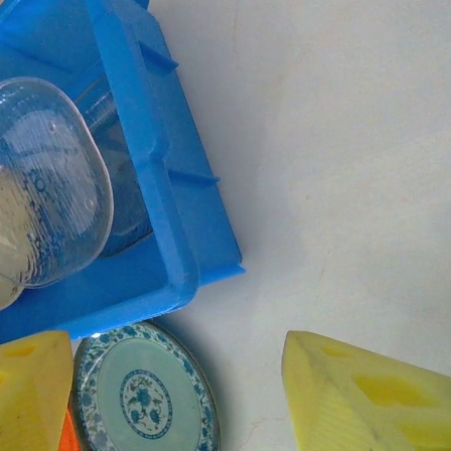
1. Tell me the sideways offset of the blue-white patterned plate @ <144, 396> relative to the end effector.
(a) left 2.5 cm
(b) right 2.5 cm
a
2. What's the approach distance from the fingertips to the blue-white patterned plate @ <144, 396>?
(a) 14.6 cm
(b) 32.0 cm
a
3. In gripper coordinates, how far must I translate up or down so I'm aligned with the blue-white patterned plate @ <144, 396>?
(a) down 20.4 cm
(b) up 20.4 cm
a
